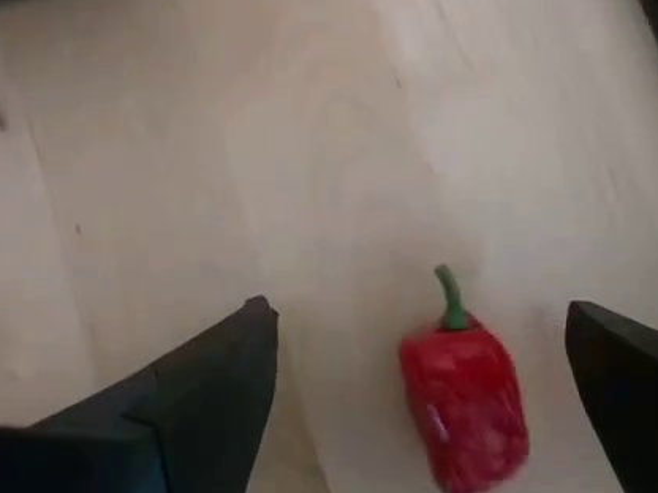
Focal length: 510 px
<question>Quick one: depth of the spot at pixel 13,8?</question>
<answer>about 142mm</answer>
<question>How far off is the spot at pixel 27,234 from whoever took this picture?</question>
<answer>about 135mm</answer>
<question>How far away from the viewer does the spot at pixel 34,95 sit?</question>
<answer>about 138mm</answer>
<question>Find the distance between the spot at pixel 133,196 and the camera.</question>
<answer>about 132mm</answer>
